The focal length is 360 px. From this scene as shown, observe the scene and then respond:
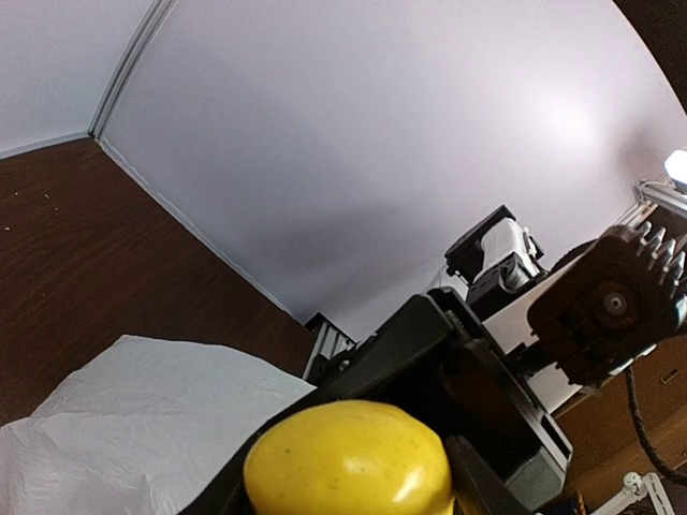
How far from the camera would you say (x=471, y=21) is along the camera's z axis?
51.8 cm

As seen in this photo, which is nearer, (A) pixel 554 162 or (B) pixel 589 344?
(B) pixel 589 344

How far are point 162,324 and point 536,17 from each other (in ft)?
2.735

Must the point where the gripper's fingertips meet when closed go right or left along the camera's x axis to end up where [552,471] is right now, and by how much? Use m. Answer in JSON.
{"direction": "right", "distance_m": 0.070}

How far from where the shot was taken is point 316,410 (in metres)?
0.081

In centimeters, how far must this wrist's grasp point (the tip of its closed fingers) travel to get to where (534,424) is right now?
7.0

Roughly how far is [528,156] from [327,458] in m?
0.680

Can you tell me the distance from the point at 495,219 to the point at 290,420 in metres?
0.445

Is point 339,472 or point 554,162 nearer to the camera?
point 339,472

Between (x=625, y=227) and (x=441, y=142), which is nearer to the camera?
(x=625, y=227)

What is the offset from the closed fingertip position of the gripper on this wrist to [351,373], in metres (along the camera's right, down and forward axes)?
(-0.001, -0.020, 0.016)

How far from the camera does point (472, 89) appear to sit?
0.571 m

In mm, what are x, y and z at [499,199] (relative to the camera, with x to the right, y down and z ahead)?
(282, -133, 645)

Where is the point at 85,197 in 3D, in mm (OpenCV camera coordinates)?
(-495, -130, 535)

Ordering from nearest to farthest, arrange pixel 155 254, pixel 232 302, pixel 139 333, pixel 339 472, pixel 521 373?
pixel 339 472 → pixel 521 373 → pixel 139 333 → pixel 155 254 → pixel 232 302

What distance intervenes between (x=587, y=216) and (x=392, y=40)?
51.3 centimetres

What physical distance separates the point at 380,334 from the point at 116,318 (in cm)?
48.5

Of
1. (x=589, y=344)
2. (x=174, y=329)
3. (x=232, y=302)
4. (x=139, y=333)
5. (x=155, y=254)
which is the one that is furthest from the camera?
(x=232, y=302)

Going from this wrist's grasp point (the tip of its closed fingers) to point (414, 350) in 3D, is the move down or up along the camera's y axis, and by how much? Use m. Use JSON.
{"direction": "up", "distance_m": 0.025}

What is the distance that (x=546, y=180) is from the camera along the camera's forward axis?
61.5 centimetres

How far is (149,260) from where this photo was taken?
569mm

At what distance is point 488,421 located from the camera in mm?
122

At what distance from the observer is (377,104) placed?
0.608m

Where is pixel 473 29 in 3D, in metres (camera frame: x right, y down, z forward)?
(0.217, -0.426, 0.524)

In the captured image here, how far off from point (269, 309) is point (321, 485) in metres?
0.678

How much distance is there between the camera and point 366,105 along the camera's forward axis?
2.007 feet

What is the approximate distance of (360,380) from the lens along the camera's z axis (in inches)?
4.25
